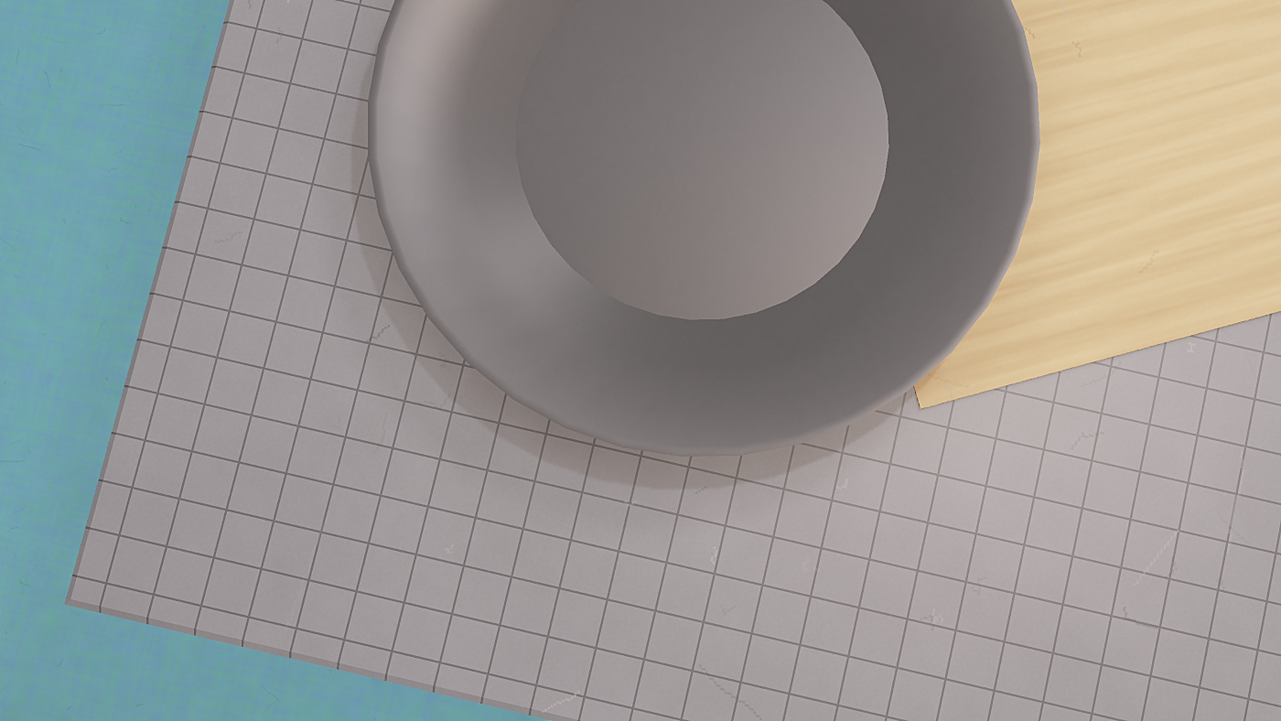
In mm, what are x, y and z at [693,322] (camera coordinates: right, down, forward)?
(16, -11, 598)

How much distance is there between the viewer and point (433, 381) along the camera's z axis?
23.71 inches

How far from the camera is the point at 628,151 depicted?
0.607 meters

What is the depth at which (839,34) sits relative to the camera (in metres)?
0.611

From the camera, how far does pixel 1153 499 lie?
0.596m

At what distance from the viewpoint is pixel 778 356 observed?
591 mm

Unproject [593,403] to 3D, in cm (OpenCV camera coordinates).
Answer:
(-1.4, 1.2, 58.2)

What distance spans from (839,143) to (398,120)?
0.431 feet

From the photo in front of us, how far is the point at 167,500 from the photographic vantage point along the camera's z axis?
0.598 metres

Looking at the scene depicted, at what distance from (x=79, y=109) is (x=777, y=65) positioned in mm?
961

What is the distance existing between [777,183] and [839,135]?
0.078 feet

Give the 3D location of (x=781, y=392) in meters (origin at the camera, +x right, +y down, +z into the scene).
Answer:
(0.041, 0.009, 0.585)

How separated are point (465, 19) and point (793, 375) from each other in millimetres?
144

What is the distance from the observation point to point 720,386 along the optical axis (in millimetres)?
587

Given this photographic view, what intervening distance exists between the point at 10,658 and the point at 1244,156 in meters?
1.038

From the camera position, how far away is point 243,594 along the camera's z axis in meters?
0.593

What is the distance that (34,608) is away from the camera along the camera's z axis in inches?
55.30

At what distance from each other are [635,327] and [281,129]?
124 mm
